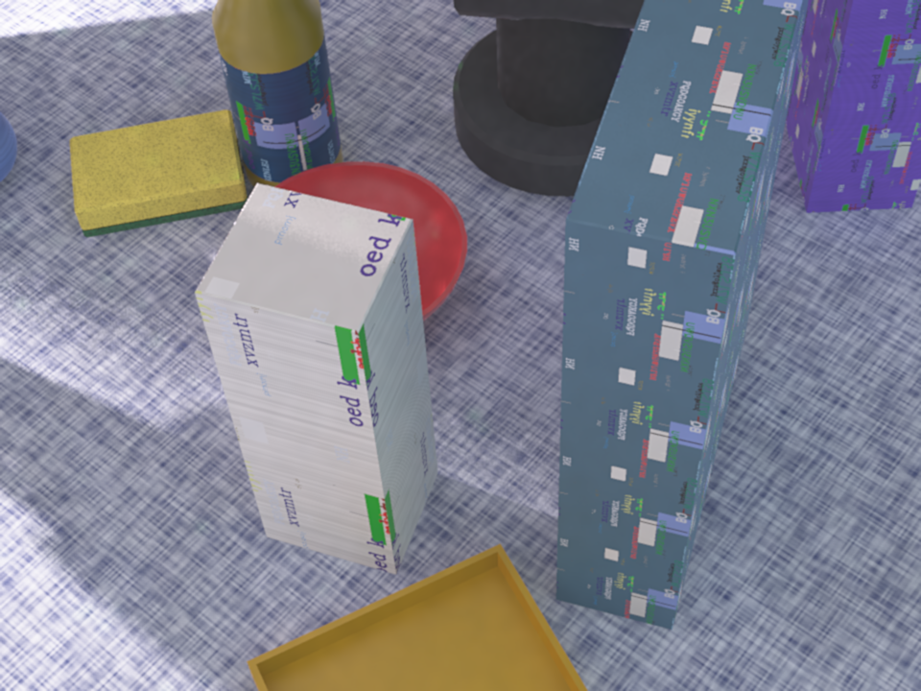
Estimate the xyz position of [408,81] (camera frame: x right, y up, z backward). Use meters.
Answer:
(-0.035, 0.176, -0.974)

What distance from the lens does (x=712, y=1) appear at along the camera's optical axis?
0.57m

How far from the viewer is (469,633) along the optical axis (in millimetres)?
727

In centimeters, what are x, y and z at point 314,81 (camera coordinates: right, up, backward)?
(-8.5, 15.4, -85.0)

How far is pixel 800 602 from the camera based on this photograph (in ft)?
2.40

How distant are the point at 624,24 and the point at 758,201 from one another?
0.27 m

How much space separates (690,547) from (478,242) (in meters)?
0.26

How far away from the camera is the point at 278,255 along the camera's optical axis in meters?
0.61

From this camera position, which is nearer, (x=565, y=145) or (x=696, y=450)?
(x=696, y=450)

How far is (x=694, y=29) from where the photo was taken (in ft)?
1.86

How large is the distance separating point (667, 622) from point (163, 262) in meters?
0.38

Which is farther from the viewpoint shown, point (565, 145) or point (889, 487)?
point (565, 145)

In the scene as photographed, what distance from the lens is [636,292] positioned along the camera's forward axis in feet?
1.74

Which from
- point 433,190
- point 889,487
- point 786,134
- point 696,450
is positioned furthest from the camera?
point 786,134

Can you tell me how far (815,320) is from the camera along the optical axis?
840mm

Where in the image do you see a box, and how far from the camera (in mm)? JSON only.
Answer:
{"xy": [664, 290], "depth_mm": 523}

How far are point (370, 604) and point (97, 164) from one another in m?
0.35

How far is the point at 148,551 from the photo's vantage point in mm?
766
